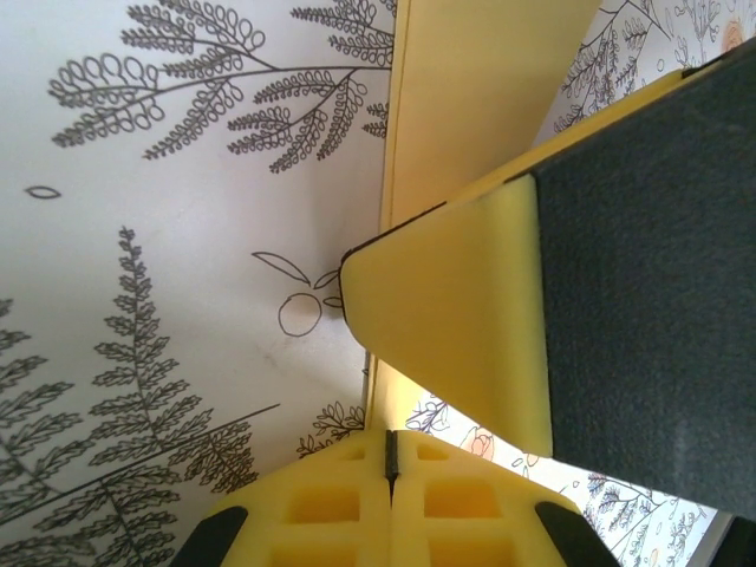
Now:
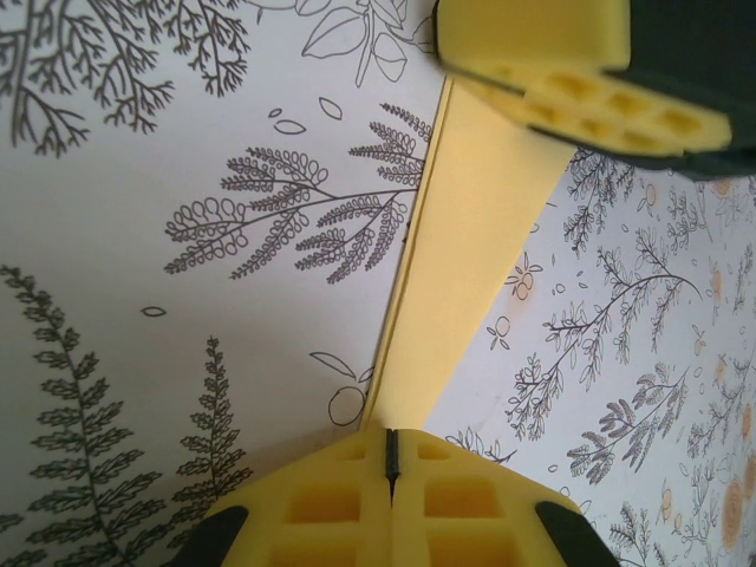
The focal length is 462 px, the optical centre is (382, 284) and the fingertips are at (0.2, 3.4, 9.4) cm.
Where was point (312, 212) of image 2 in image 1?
[247, 84]
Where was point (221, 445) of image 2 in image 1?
[147, 354]
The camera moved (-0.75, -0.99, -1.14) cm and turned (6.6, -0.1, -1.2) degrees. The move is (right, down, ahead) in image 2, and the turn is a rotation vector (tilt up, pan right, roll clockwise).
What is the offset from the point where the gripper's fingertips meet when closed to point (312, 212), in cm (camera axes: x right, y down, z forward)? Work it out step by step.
Same point in image 1: (247, 84)
Lens distortion: small
With the camera's turn undone = (247, 84) rotated by (-6.6, 0.1, 1.2) degrees = (257, 142)
Shift in y = 142 - 212 = -70 px
Pixels from centre = 142 - 284 = -142 px
Depth = (focal length * move down - pixels from centre * move ahead) / shift = (462 * (-0.99) - (-142) * (-1.14)) / (-70) = (-457.38 - 161.88) / (-70) = -619.26 / (-70) = 8.8 cm
Right of the camera = (x - centre x) * depth / focal length = (312 - 382) * 8.8 / 462 = -1.3 cm
Down from the camera = (y - centre y) * depth / focal length = (212 - 284) * 8.8 / 462 = -1.4 cm
Offset = (right, down, depth) - fingertips = (-1.3, -1.4, 8.8) - (0.2, 3.4, 9.4) = (-1.5, -4.8, -0.6) cm
Between the fingers? no
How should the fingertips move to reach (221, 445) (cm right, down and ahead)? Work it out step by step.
Same point in image 1: (147, 354)
Lens distortion: small
With the camera's turn undone = (147, 354) rotated by (-6.6, 0.1, 1.2) degrees = (140, 404)
Shift in x = 140 - 221 = -81 px
Pixels from centre = 140 - 382 = -242 px
Depth = (focal length * move right - pixels from centre * move ahead) / shift = (462 * (-0.75) - (-242) * (-1.14)) / (-81) = (-346.5 - 275.88) / (-81) = -622.38 / (-81) = 7.7 cm
Right of the camera = (x - centre x) * depth / focal length = (221 - 382) * 7.7 / 462 = -2.7 cm
Down from the camera = (y - centre y) * depth / focal length = (445 - 284) * 7.7 / 462 = 2.7 cm
Offset = (right, down, depth) - fingertips = (-2.7, 2.7, 7.7) - (0.2, 3.4, 9.4) = (-2.9, -0.7, -1.7) cm
Between the fingers? maybe
